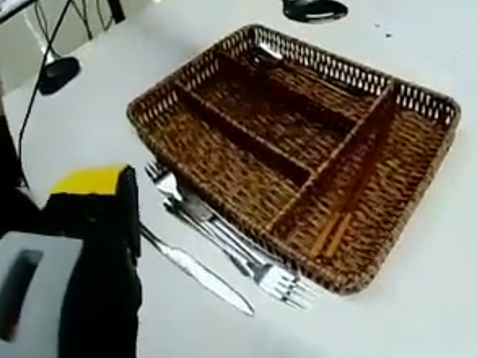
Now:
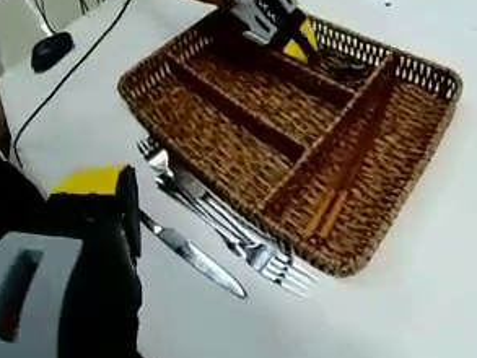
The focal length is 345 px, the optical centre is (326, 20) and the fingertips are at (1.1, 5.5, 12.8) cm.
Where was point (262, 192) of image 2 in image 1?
[269, 215]
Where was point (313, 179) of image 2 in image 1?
[317, 202]
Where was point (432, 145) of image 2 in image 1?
[432, 169]
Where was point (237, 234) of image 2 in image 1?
[244, 254]
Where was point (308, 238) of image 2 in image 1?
[314, 258]
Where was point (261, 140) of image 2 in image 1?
[267, 165]
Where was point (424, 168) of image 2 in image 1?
[424, 190]
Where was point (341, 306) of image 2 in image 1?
[345, 323]
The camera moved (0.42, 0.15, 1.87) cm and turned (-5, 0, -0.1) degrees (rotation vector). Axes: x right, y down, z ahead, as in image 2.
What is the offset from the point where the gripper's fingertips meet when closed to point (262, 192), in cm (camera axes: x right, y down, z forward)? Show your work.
Match in image 1: (269, 215)
Lens distortion: too large to triangulate
Depth by eye ≈ 31.3 cm
Right of the camera ≈ -6.5 cm
Down from the camera ≈ 17.5 cm
From the fingertips = (right, down, depth) − fingertips = (-6.5, 17.5, 31.3) − (1.1, 5.5, 12.8) = (-7.6, 12.0, 18.5) cm
Between the fingers? no
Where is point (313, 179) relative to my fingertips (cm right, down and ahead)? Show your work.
Match in image 1: (317, 202)
Lens distortion: too large to triangulate
Depth by eye ≈ 32.5 cm
Right of the camera ≈ -1.4 cm
Down from the camera ≈ 16.3 cm
From the fingertips = (right, down, depth) − fingertips = (-1.4, 16.3, 32.5) − (1.1, 5.5, 12.8) = (-2.5, 10.8, 19.7) cm
Between the fingers? no
